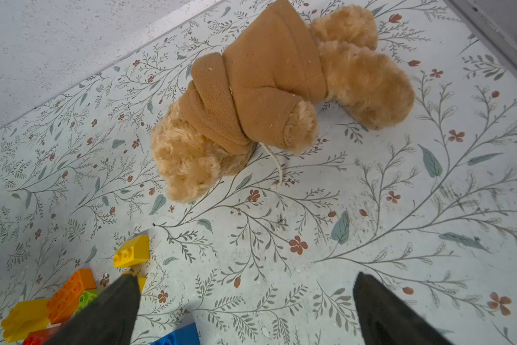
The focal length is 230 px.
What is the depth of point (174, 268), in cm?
29.4
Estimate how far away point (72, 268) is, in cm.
35.6
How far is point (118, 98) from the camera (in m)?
0.475
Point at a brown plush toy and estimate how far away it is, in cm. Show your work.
Pixel: (289, 65)
Endpoints: (247, 28), (294, 152)
Size in the image = √((294 − 247)² + (152 − 28)²) = 133 px
Actual size ≈ 12.9 cm
Depth = focal length × actual size ÷ size in the image = 230 × 12.9 ÷ 133 = 22.3 cm
